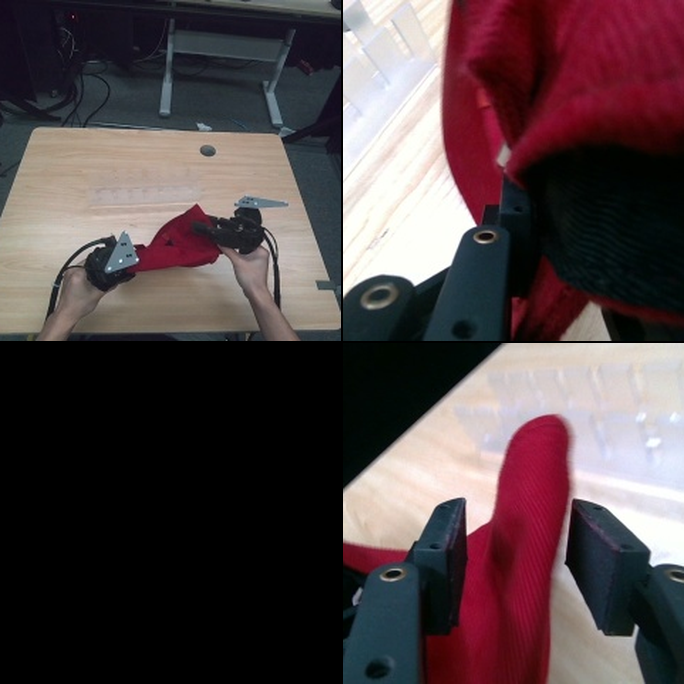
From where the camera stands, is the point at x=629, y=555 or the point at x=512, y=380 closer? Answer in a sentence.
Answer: That would be the point at x=629, y=555.
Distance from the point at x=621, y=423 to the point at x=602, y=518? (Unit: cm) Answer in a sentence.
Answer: I get 16.1 centimetres.
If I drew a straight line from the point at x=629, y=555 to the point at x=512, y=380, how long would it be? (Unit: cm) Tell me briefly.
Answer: Estimated: 35.0 centimetres.
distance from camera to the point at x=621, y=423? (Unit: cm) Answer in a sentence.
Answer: The depth is 22.7 centimetres.
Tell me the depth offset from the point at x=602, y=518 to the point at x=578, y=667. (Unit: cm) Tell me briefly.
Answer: 10.5 centimetres more distance.
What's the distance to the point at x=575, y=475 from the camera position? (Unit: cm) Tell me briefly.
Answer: Maybe 30.2 centimetres.
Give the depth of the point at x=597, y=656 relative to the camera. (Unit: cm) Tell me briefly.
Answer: Close to 19.5 centimetres.
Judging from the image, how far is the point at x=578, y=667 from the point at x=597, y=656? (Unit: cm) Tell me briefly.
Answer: Close to 1.4 centimetres.
